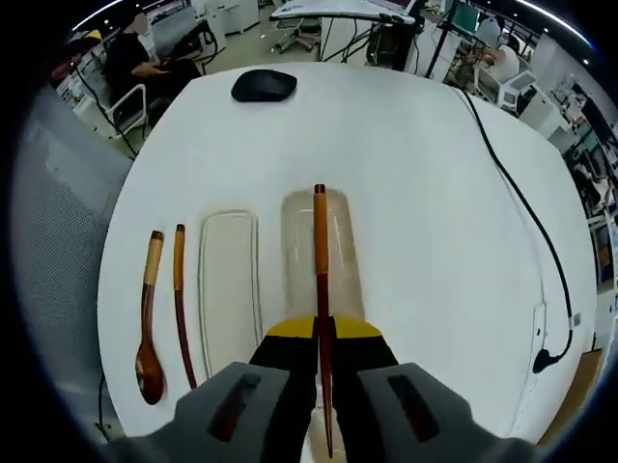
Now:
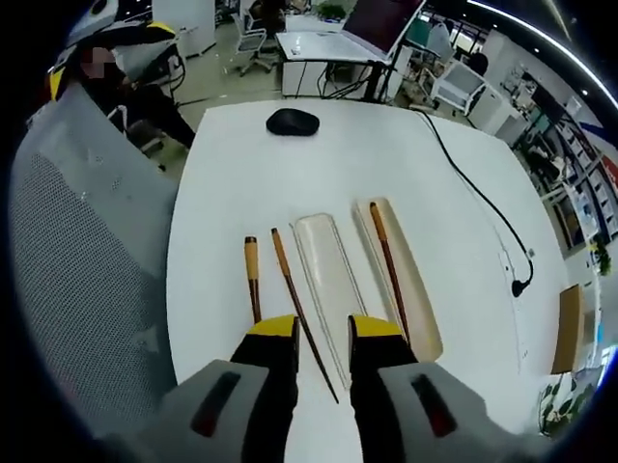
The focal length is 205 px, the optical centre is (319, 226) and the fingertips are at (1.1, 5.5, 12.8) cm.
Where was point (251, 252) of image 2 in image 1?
[154, 250]
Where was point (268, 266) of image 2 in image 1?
[165, 272]
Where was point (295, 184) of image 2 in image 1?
[231, 164]
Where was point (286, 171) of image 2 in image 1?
[229, 146]
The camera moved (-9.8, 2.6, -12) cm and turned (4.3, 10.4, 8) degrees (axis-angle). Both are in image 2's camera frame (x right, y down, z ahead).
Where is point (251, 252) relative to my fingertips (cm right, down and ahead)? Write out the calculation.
Match in image 1: (154, 250)
Lens distortion: too large to triangulate
Estimated depth ≈ 23.8 cm
Right of the camera ≈ -8.2 cm
Down from the camera ≈ 3.2 cm
Offset = (right, down, depth) - fingertips = (-8.2, 3.2, 23.8) - (1.1, 5.5, 12.8) = (-9.3, -2.3, 11.0) cm
If I closed now, would that point be between the fingertips? no
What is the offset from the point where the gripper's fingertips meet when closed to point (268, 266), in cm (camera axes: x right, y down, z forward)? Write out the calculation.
Match in image 1: (165, 272)
Lens distortion: too large to triangulate
Estimated depth ≈ 23.7 cm
Right of the camera ≈ -6.1 cm
Down from the camera ≈ 4.9 cm
Offset = (right, down, depth) - fingertips = (-6.1, 4.9, 23.7) - (1.1, 5.5, 12.8) = (-7.2, -0.6, 10.9) cm
If I closed now, would that point be between the fingertips? no
